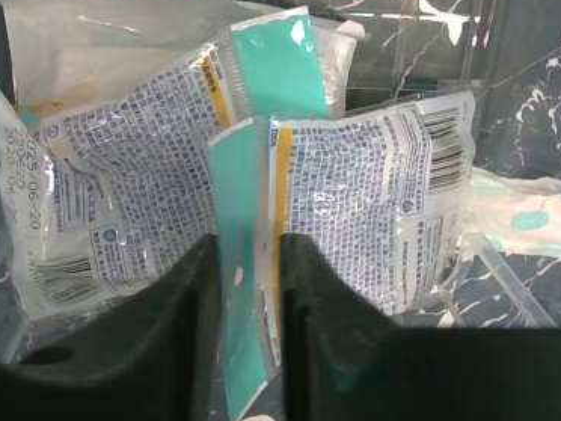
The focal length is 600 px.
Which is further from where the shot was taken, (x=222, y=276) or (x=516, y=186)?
(x=516, y=186)

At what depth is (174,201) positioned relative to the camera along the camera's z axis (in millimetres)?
154

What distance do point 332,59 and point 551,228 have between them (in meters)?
0.099

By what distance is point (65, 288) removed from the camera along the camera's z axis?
165mm

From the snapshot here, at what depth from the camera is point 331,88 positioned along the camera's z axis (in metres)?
0.165

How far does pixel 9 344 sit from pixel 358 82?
15.4cm

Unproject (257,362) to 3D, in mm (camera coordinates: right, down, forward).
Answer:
(-6, 41, 165)

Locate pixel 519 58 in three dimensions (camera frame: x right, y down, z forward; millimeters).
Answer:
(75, -48, 182)

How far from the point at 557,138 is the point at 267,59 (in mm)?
109

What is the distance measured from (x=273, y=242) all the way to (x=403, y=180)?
4.3 centimetres

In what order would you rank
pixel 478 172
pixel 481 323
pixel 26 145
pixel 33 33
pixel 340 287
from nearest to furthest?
pixel 340 287 < pixel 26 145 < pixel 33 33 < pixel 478 172 < pixel 481 323

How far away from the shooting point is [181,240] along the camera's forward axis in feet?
0.527

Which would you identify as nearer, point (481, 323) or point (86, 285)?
point (86, 285)

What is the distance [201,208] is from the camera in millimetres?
157

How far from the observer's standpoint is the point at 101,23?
163mm

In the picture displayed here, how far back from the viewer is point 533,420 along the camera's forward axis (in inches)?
1.25

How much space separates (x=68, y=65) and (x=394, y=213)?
0.104 meters

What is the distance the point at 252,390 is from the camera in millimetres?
167

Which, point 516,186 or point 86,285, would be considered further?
point 516,186

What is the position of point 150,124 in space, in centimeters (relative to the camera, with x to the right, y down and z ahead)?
(-3.2, -2.1, 14.5)

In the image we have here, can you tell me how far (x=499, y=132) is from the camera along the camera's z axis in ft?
0.637

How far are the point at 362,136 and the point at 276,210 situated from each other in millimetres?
31

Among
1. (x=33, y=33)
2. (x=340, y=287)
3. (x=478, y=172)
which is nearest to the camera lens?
(x=340, y=287)
